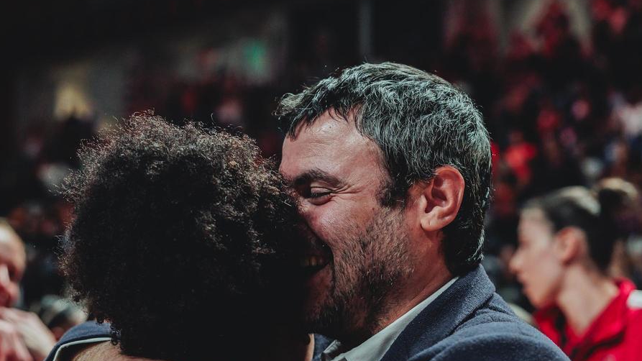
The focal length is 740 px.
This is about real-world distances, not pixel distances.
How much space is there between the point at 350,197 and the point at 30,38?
14956 millimetres

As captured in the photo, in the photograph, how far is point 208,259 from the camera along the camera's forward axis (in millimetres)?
1151

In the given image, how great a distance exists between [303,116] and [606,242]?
5.32 ft

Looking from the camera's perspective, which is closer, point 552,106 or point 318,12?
point 552,106

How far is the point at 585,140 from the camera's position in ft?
25.1

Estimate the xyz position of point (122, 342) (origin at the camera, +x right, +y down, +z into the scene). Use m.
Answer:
(-0.35, 0.29, 1.29)

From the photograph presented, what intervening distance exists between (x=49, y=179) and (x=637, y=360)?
896cm

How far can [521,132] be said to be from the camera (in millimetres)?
8006

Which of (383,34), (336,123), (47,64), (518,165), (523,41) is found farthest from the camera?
(47,64)

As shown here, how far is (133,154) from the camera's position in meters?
1.21

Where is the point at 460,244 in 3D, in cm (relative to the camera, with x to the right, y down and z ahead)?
(27, 13, 146)

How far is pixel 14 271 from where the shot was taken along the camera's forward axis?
8.97 ft

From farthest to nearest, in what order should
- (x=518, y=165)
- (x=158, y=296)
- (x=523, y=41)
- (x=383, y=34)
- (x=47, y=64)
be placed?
(x=47, y=64) → (x=383, y=34) → (x=523, y=41) → (x=518, y=165) → (x=158, y=296)

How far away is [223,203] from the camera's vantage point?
47.1 inches

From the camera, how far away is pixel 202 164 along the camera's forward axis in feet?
4.00

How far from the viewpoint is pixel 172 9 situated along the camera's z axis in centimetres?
1309

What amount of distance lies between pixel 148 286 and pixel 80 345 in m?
0.54

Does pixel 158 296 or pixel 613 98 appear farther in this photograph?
pixel 613 98

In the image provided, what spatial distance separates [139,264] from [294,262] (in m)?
0.31

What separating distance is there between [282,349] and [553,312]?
179cm

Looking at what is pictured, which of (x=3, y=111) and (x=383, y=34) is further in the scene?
(x=3, y=111)

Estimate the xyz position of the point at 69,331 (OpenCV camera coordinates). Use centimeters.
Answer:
(-57, 34, 166)

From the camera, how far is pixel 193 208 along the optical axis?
1167mm
